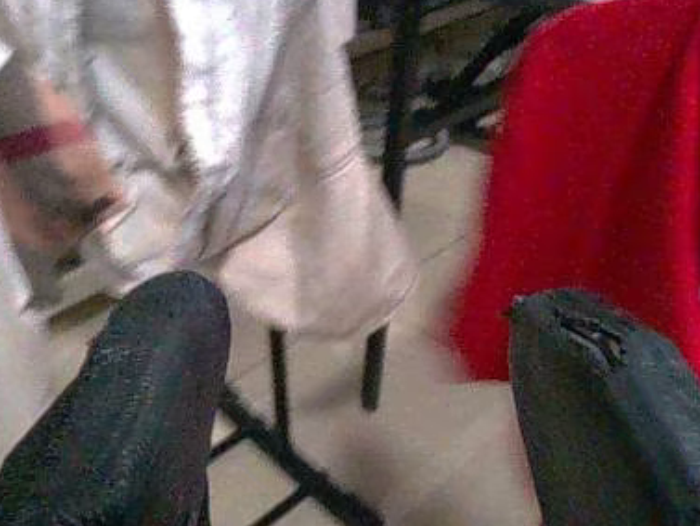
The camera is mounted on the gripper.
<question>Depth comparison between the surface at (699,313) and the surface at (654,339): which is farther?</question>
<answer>The surface at (699,313)</answer>
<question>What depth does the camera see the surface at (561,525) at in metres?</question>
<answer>About 0.083 meters</answer>
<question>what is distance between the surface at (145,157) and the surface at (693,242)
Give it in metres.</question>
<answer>About 0.470 meters</answer>
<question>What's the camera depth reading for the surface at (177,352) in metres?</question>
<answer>About 0.076 meters</answer>
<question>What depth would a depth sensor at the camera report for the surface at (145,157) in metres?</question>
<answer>About 0.662 meters</answer>
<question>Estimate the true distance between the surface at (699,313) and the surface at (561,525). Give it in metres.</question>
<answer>About 0.298 meters</answer>
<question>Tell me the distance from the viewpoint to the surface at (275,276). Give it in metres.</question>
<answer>About 0.780 meters</answer>
